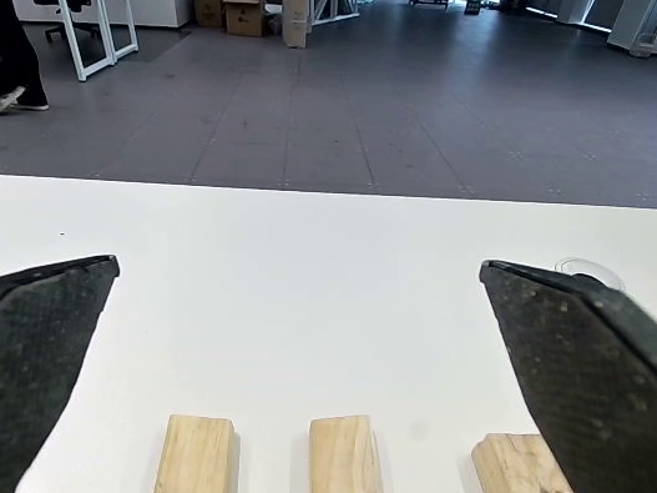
> How far away does pixel <408, 401> sit from the point where this was shot (millimetres)?
263 millimetres
> How far is pixel <423, 454> from pixel <25, 358> (millimetres)?
230 millimetres
> Tell me whether pixel <211, 391> is closer to the camera than pixel <308, 199>.
yes
> How far off is pixel <308, 199> from pixel <476, 472> (millimetres)?
318 millimetres
